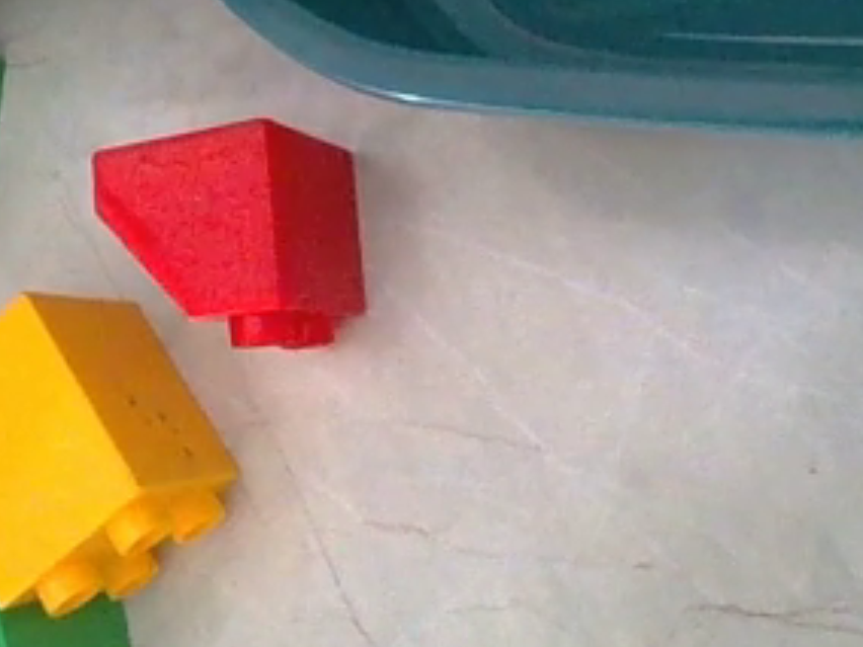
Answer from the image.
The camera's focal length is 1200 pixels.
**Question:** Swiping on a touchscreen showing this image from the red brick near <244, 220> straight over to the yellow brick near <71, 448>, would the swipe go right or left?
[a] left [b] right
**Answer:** a

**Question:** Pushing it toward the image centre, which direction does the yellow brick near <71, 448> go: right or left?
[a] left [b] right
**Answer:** b

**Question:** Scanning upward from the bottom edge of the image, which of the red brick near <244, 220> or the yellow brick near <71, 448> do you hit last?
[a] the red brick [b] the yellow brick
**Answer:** a

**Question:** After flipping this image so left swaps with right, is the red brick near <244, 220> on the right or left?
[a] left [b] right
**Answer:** b

